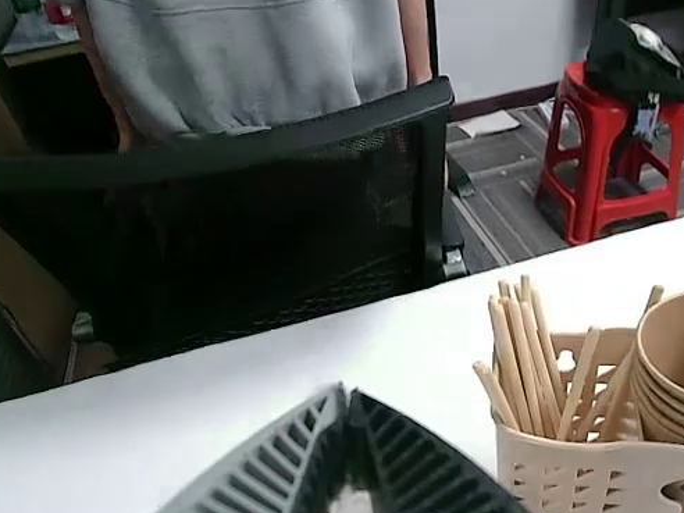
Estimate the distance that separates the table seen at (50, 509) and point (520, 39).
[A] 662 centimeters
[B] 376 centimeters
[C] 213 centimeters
[C] 213 centimeters

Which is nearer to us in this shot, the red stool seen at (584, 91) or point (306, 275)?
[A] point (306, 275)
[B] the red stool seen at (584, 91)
[A] point (306, 275)

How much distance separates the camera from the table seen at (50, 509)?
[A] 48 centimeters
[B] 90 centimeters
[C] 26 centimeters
[A] 48 centimeters

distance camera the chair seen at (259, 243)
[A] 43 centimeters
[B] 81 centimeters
[B] 81 centimeters

